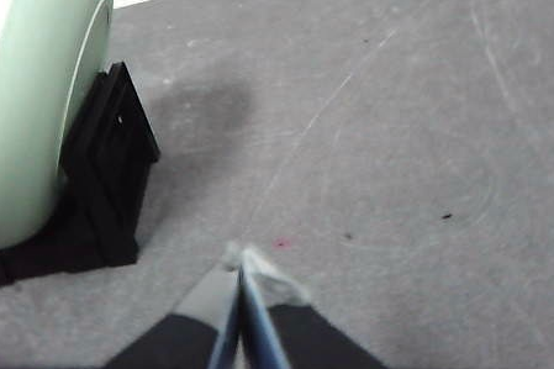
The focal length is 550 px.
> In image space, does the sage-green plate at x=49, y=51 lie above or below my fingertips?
Above
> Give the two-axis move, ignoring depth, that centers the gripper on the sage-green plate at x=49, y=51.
Left 85 mm and up 26 mm
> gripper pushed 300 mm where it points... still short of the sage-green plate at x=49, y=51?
No
